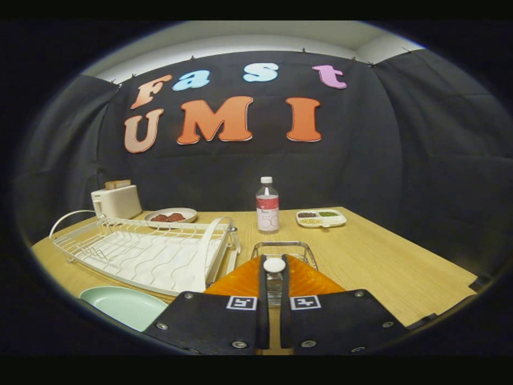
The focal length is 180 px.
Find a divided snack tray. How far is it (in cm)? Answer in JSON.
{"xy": [322, 217], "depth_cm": 56.7}
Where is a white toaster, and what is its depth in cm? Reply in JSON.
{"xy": [116, 202], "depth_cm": 47.2}
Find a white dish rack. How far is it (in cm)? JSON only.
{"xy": [149, 252], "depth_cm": 32.3}
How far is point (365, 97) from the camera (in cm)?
64.2
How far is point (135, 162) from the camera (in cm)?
73.1
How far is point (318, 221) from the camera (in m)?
0.538
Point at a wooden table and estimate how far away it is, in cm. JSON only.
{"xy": [384, 264], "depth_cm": 27.5}
